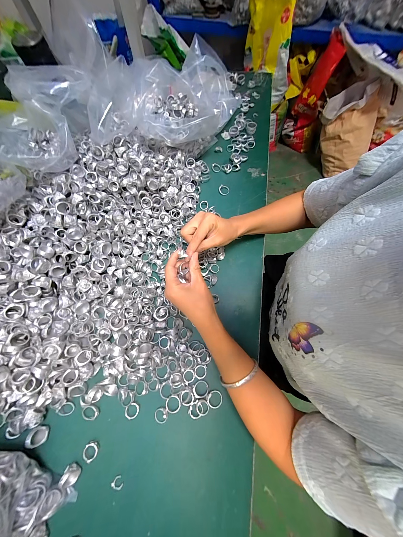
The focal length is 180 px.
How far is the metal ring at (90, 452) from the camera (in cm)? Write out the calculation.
Edges: (94, 441), (87, 463)
True span ≈ 3.7 cm
Span in pixels = √((94 - 87)² + (463 - 441)²) = 23 px
Depth = focal length × true span / span in pixels = 180 × 3.7 / 23 = 29.0 cm
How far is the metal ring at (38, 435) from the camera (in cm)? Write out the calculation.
Edges: (24, 446), (49, 428)
True span ≈ 4.8 cm
Span in pixels = √((49 - 24)² + (446 - 428)²) = 31 px
Depth = focal length × true span / span in pixels = 180 × 4.8 / 31 = 27.9 cm
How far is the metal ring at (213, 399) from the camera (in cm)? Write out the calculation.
Edges: (214, 389), (214, 409)
True span ≈ 3.2 cm
Span in pixels = 409 - 389 = 20 px
Depth = focal length × true span / span in pixels = 180 × 3.2 / 20 = 28.8 cm
